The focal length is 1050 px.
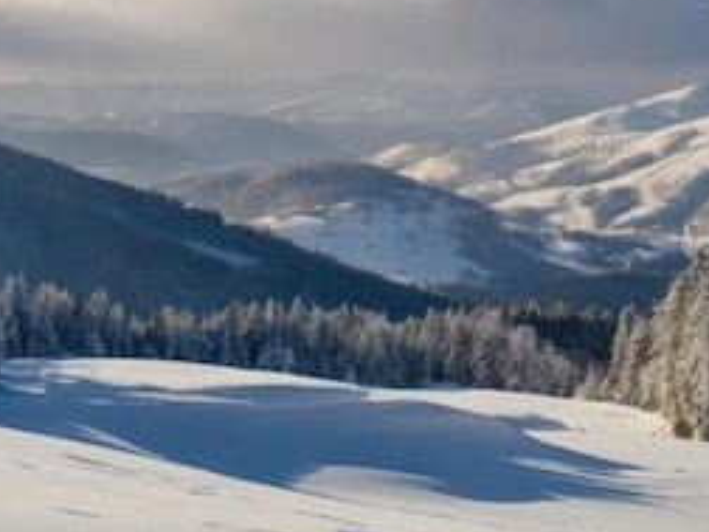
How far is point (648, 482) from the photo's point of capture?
94.5 feet

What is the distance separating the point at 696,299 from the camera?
167 feet

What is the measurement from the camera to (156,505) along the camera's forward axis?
11.8 metres

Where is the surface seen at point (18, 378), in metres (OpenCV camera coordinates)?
(-16.74, 5.62, 53.95)

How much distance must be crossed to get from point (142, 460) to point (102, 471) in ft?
18.9

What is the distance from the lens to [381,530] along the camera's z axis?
1371 cm

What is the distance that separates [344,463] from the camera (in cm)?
2939

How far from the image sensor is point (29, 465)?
46.3 ft

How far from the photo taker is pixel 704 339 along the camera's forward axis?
46.7 metres

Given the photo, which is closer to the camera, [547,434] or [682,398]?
[547,434]

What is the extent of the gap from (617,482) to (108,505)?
2076 centimetres

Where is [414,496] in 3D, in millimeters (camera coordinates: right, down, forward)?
(1498, 5595, 25467)

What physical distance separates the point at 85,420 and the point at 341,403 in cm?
944

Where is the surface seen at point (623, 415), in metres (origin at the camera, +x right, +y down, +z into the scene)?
(14.02, 7.76, 53.76)

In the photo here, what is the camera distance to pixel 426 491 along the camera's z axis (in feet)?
86.3

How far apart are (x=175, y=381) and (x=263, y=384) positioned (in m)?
4.56

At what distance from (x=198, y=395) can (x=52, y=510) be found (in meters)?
32.7

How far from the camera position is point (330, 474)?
1089 inches

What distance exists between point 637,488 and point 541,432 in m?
12.5
